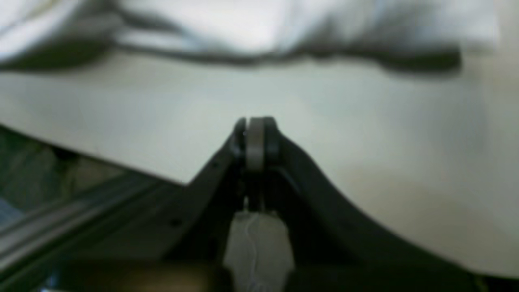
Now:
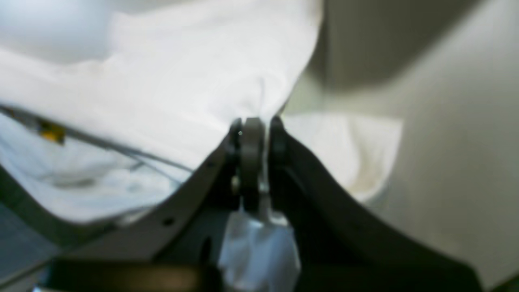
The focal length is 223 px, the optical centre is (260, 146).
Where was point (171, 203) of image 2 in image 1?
on the gripper
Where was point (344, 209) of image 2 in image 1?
on the gripper
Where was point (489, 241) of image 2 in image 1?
out of view
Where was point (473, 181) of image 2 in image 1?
out of view
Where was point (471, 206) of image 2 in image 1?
out of view
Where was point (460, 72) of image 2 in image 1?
out of view
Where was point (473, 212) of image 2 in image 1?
out of view
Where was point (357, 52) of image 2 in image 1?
out of view
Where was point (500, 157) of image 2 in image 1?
out of view
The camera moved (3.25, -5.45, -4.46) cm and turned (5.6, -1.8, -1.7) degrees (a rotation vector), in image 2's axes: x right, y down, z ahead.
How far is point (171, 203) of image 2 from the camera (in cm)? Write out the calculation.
In image 1: it moves with the camera, so can't triangulate
Estimated depth: about 6.6 cm
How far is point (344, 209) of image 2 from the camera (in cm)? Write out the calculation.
In image 1: it moves with the camera, so can't triangulate
Estimated depth: about 6.3 cm
